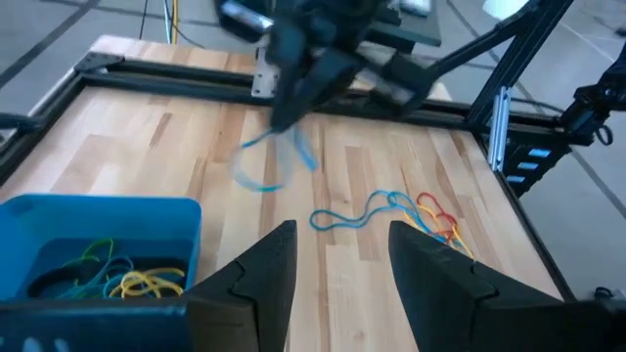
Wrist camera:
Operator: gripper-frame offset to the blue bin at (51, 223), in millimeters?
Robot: 298 millimeters to the left; 106 millimeters down; 206 millimeters forward
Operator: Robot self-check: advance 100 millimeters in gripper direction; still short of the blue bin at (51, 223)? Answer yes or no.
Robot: Yes
